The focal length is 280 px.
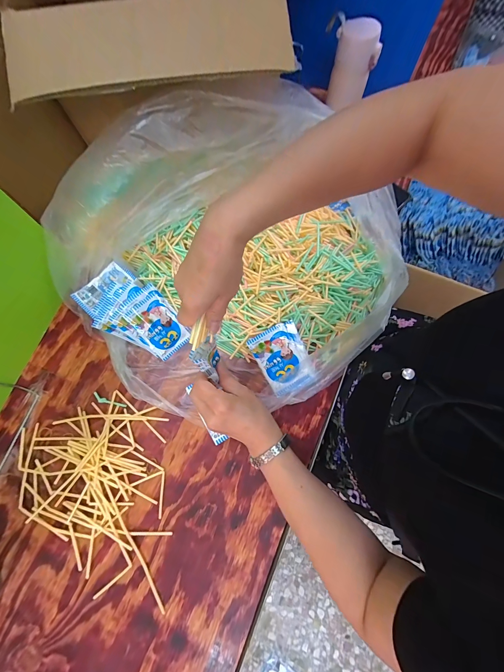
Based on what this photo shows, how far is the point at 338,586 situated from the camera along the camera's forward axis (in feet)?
0.940

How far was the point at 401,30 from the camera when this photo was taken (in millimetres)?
403

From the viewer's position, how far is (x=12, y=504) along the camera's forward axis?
438 millimetres

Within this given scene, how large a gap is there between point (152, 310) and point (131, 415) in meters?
0.178

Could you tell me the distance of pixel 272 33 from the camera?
389 millimetres

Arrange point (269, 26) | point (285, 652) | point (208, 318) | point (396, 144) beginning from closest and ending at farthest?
point (396, 144)
point (208, 318)
point (269, 26)
point (285, 652)

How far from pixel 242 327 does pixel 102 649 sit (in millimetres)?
494

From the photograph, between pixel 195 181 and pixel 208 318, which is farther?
pixel 195 181

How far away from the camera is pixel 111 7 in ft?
1.277

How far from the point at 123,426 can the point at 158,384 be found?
0.085m

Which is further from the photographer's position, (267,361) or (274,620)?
(274,620)

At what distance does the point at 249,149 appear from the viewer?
44.6cm

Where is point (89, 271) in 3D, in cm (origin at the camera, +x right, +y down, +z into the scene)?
(-29.3, -11.7, 50.4)

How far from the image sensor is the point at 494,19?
865 mm

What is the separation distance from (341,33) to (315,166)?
45.2 centimetres

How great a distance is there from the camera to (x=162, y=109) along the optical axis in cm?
40.0

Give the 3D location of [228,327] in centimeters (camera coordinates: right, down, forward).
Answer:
(-4.2, -1.5, 49.8)

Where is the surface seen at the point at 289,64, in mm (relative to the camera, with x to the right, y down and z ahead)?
(56, -403, 415)

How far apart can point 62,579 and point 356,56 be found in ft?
3.177

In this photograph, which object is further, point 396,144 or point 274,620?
point 274,620

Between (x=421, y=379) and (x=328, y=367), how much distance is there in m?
0.196

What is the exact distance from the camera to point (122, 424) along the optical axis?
1.517 ft

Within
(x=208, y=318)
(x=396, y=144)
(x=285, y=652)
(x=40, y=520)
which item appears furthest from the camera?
(x=285, y=652)
